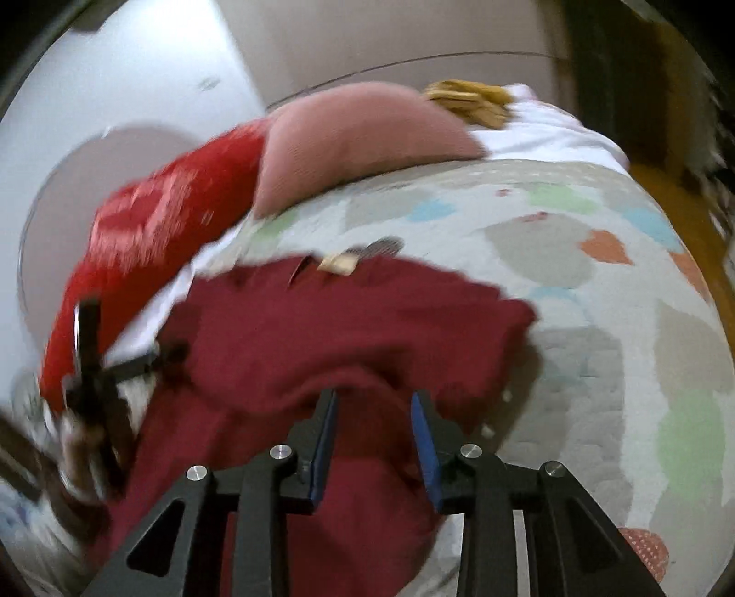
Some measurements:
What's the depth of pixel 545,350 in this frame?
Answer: approx. 17.5 centimeters
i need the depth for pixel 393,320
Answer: approx. 20.6 centimeters
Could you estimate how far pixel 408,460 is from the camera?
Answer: approx. 15.4 centimeters
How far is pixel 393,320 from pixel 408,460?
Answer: approx. 9.9 centimeters
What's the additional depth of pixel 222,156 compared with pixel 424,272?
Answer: approx. 26.1 centimeters
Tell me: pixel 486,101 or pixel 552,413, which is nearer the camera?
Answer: pixel 552,413
